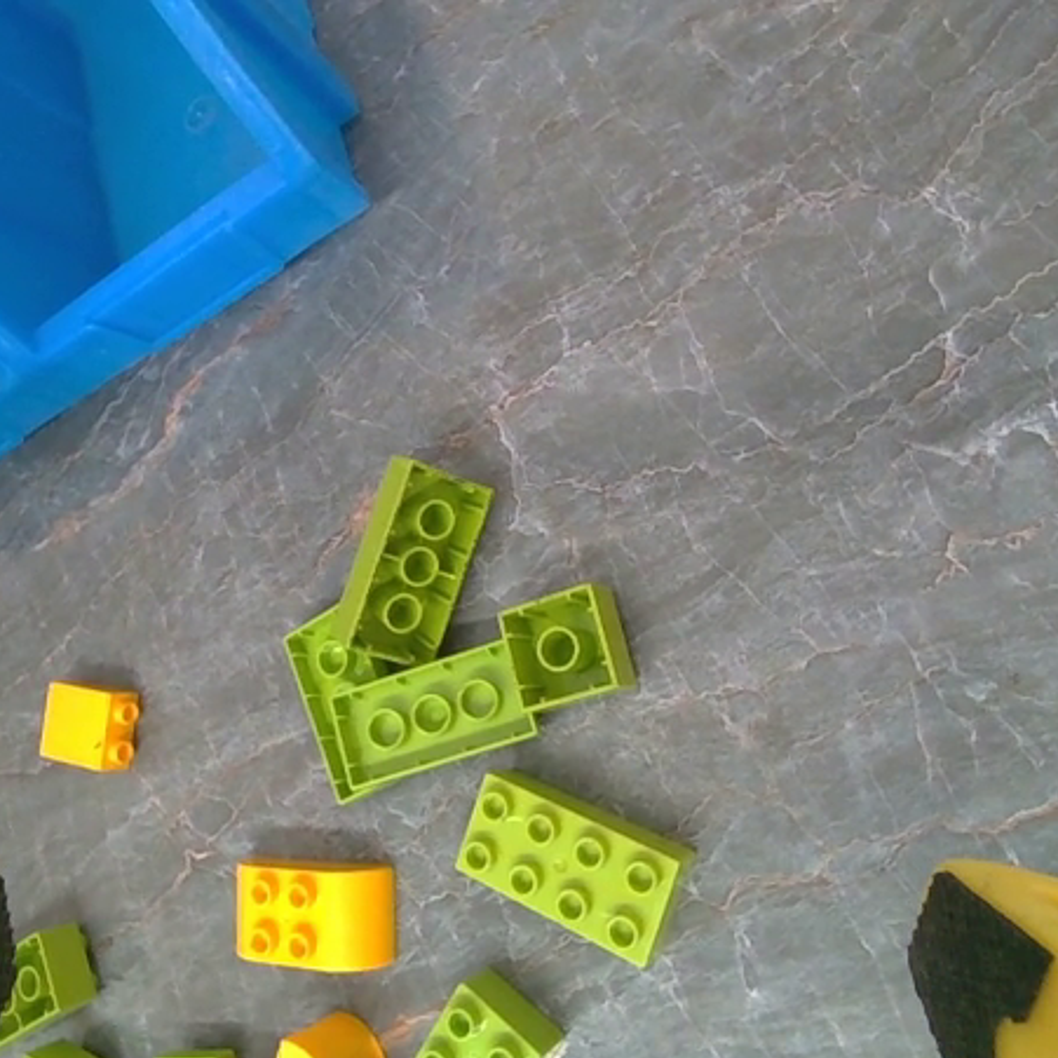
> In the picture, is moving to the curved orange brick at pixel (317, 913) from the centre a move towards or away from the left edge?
Towards
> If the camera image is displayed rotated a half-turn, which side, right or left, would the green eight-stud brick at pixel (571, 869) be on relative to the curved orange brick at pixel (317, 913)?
Left
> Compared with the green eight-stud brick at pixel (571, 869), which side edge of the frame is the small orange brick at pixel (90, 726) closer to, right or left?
Left
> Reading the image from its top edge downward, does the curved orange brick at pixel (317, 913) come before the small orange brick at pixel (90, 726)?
No
